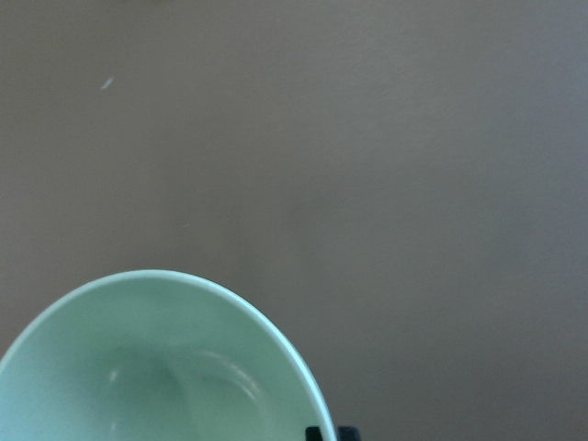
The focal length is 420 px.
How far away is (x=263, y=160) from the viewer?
9.64 inches

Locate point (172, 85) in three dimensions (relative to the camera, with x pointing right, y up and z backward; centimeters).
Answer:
(-8.0, 8.6, -27.5)

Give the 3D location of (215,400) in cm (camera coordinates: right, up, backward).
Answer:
(-3.8, -8.7, -20.4)

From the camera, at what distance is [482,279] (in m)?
0.201

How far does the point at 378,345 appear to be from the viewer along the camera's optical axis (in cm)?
20.4

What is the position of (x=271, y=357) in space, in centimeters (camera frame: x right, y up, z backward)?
(-1.2, -6.8, -20.9)

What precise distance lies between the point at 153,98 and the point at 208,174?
70 millimetres

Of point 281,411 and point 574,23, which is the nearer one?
point 281,411

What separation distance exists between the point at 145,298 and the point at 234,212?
0.072m

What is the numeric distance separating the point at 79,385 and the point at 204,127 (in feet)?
0.506

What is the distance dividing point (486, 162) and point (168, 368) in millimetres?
187

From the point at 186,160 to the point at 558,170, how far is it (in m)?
0.200

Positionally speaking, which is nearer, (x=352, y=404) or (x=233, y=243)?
(x=352, y=404)

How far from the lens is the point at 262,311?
0.726 ft

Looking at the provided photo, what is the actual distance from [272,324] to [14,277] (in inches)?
6.78

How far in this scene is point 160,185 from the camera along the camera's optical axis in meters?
0.257

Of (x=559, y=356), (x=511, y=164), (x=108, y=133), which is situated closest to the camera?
(x=559, y=356)

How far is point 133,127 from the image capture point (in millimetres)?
274

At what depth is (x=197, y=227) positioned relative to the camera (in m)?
0.243

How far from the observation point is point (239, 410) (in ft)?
0.664

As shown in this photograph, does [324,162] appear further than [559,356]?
Yes

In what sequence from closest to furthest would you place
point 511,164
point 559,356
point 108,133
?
point 559,356 < point 511,164 < point 108,133

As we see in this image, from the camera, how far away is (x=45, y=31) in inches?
12.58
